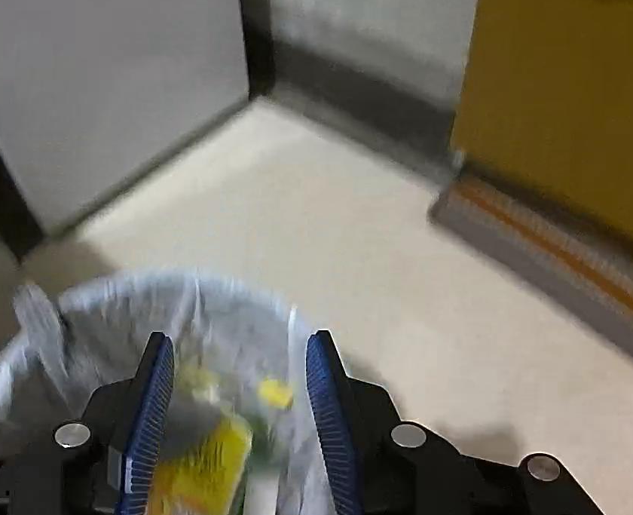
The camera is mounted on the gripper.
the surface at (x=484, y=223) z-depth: 752 millimetres.
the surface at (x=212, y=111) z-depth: 858 millimetres.
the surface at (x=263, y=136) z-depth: 885 millimetres.
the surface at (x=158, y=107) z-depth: 741 millimetres.
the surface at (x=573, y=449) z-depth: 527 millimetres.
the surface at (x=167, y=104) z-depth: 754 millimetres.
